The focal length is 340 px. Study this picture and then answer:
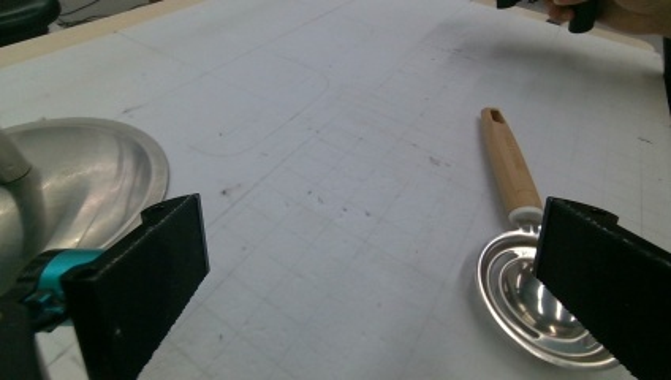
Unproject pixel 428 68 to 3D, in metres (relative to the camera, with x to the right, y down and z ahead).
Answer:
(0.095, -0.125, 0.352)

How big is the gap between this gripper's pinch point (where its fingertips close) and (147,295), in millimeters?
67

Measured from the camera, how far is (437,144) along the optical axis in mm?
265

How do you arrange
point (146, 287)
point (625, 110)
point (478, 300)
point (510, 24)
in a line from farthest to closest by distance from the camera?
1. point (510, 24)
2. point (625, 110)
3. point (478, 300)
4. point (146, 287)

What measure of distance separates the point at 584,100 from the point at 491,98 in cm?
10.0

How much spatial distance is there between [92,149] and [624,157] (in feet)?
1.293

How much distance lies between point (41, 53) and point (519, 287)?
0.417 m

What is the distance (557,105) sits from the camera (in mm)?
325

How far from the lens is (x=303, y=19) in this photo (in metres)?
0.410

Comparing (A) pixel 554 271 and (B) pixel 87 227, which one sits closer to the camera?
(A) pixel 554 271

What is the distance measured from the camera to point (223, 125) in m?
0.257

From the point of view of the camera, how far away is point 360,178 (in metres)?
0.231

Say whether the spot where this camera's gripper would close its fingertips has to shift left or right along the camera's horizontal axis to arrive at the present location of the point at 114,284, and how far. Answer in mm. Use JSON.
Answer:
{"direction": "left", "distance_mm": 48}

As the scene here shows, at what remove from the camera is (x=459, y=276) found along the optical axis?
0.611 feet

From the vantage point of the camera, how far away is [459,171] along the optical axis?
24.6 centimetres

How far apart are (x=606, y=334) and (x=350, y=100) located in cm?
25.4

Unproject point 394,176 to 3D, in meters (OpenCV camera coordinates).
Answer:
(0.040, -0.009, 0.236)

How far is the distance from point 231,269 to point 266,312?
3.0 centimetres

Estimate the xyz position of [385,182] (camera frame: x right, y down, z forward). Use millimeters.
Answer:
(33, -5, 231)

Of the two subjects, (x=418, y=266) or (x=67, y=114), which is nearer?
(x=418, y=266)

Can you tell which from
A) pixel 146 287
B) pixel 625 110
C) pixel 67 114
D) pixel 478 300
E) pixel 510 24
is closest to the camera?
pixel 146 287

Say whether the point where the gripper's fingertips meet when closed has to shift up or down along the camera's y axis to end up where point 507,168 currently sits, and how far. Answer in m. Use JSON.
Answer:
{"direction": "up", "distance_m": 0.022}

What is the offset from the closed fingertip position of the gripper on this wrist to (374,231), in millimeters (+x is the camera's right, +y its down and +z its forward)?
(13, 17, 88)

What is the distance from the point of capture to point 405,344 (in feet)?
0.520

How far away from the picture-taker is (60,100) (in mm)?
261

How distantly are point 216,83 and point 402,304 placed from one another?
9.40 inches

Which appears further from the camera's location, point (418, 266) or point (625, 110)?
point (625, 110)
